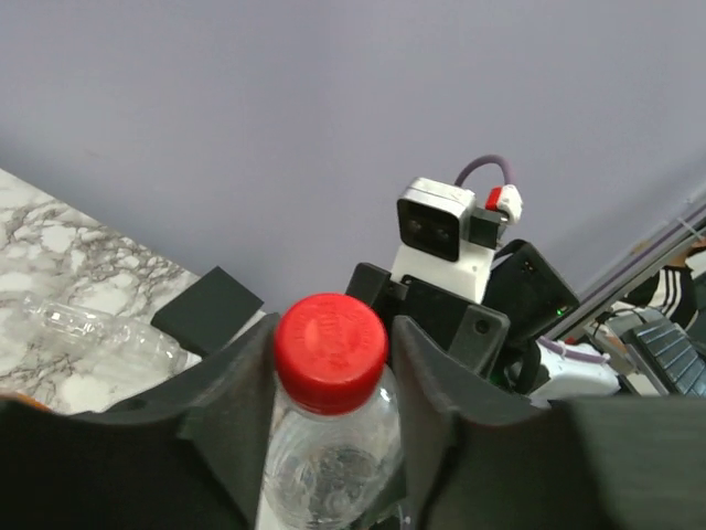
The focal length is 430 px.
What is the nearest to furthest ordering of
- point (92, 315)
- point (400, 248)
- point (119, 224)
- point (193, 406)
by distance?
point (193, 406), point (400, 248), point (92, 315), point (119, 224)

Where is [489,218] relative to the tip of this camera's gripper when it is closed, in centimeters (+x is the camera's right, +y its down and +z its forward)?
(8.1, -4.8, 9.4)

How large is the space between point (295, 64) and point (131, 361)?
43.6 cm

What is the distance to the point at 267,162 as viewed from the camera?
643mm

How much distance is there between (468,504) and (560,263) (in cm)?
72.6

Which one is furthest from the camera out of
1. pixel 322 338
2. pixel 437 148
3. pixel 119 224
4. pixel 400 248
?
pixel 119 224

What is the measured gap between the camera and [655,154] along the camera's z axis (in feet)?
1.99

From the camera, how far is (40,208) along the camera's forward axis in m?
0.61

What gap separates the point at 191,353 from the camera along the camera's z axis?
0.59m

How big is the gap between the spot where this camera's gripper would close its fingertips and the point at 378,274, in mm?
110

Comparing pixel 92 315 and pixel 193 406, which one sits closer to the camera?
pixel 193 406

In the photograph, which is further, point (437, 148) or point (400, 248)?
point (437, 148)

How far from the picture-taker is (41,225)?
1.959ft

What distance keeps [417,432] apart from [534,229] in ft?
2.13

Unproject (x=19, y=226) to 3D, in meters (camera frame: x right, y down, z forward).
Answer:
(-0.454, -0.058, 0.575)

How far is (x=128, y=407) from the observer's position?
2.84 inches

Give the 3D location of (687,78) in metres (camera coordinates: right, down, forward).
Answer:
(0.426, -0.246, 0.551)

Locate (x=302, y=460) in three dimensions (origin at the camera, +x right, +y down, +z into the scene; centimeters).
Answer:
(-2.4, 8.5, 19.2)

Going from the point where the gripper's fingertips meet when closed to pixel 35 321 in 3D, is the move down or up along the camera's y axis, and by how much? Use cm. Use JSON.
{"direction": "down", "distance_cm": 4.1}

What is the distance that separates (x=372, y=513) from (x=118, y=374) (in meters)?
0.44

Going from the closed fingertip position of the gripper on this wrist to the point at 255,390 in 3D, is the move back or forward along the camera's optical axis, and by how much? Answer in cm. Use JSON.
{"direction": "back", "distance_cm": 3.7}

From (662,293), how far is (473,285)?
140.3 centimetres

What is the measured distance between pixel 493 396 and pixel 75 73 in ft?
2.35

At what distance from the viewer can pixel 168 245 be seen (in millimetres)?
728

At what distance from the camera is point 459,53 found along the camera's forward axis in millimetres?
550

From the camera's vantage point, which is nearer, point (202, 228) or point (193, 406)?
point (193, 406)

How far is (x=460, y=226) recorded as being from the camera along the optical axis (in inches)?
9.48
